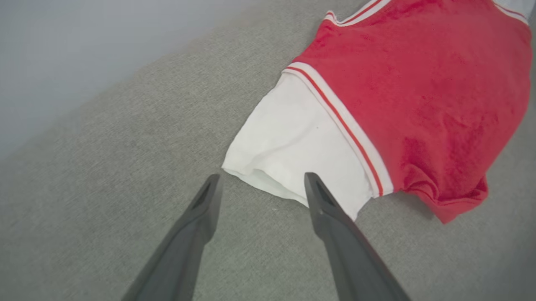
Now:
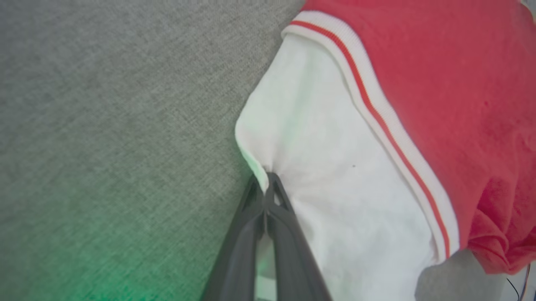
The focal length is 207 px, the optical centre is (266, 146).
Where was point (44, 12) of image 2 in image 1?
[191, 76]
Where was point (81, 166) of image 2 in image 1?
[199, 125]
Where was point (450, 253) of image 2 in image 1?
[384, 188]
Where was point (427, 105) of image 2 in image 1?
[372, 102]
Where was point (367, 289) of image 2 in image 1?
hidden
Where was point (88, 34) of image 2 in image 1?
[205, 83]
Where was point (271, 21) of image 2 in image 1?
[276, 71]
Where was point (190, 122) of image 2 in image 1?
[237, 111]
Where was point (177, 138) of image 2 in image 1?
[232, 117]
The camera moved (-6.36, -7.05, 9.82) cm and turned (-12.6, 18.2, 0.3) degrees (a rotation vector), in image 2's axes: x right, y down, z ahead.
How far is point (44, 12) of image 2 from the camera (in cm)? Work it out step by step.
Match in image 1: (191, 76)
Lens distortion: too large to triangulate
Estimated depth ≈ 7.5 cm
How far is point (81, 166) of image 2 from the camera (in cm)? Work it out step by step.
Match in image 1: (199, 125)
Lens distortion: too large to triangulate
Estimated depth ≈ 7.1 cm
